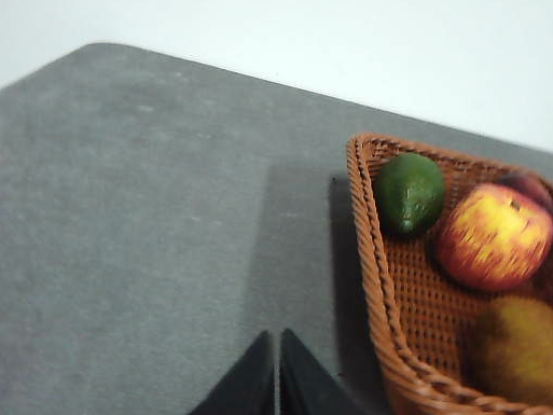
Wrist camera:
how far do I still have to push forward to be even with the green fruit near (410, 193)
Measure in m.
It's 0.245 m.
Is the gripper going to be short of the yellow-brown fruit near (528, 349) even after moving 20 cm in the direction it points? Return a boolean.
False
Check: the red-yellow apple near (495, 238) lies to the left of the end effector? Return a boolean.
False
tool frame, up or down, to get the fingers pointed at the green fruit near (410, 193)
In the gripper's frame, pointing straight at the green fruit near (410, 193) requires the gripper to move down.
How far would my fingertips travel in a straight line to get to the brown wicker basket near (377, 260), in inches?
6.4 in, roughly.
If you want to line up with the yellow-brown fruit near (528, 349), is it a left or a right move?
Confirmed: right.
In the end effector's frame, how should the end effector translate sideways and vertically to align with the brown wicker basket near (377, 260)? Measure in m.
Shift 0.055 m to the right and 0.043 m down.
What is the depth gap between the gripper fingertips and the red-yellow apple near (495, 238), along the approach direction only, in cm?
Approx. 19.1 cm.
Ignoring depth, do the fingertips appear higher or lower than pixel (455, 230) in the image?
The fingertips are lower in the image.
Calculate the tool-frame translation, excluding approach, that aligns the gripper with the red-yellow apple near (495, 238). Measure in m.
The alignment correction needed for the red-yellow apple near (495, 238) in the gripper's own frame is 0.140 m to the right and 0.048 m down.
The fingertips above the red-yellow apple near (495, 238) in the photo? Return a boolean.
False.
